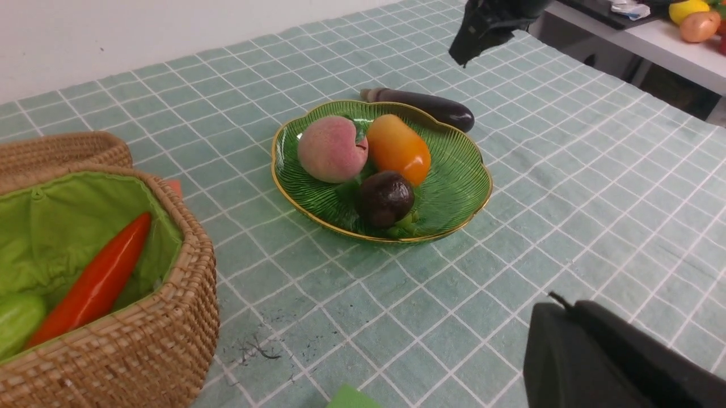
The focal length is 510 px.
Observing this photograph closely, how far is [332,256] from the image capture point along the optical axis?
0.492 meters

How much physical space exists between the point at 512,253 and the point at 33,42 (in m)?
0.591

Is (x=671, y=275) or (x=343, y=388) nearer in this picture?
(x=343, y=388)

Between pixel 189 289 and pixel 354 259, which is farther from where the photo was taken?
pixel 354 259

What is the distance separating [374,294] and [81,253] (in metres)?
0.240

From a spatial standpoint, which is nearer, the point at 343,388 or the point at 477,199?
the point at 343,388

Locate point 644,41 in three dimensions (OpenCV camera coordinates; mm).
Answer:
(558, -340, 1034)

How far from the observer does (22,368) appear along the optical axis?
10.13 inches

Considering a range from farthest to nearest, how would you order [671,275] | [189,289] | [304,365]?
[671,275], [304,365], [189,289]

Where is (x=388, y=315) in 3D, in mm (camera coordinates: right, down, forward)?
(19, 92, 451)

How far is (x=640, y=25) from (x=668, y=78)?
0.127 m

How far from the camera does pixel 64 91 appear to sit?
62.7cm

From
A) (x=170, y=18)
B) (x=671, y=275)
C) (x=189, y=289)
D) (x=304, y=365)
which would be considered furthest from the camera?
(x=170, y=18)

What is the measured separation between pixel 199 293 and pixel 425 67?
0.597m

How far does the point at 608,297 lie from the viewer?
0.501 metres

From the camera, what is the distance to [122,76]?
0.671 meters

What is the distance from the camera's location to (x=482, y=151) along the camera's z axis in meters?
0.661

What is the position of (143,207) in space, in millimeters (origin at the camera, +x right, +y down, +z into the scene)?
(-167, -2, 385)

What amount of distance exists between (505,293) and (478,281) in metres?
0.027

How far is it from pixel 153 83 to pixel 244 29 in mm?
180

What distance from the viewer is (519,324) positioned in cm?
46.2

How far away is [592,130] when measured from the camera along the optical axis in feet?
2.427

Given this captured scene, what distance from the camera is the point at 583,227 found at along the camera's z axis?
1.889ft
